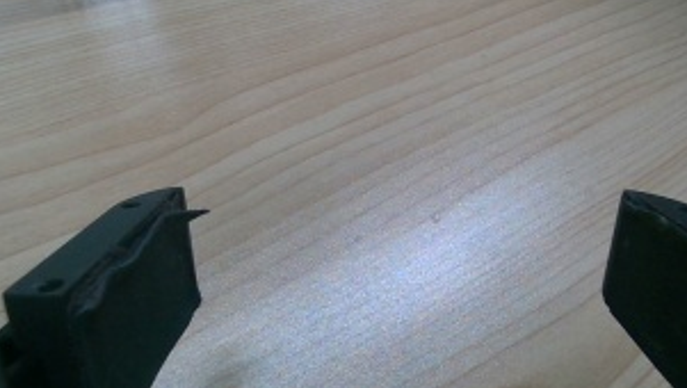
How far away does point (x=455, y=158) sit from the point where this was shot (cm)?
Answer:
It's roughly 16.8 centimetres from the lens.
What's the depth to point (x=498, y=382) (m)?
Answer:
Point (x=498, y=382) sits about 0.123 metres away.
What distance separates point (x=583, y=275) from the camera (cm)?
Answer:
Around 14.4 centimetres.
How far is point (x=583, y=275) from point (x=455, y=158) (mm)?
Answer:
Estimated: 55 millimetres.
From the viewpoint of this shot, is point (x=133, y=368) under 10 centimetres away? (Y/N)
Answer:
Y
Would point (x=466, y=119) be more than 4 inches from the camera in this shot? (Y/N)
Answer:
Y
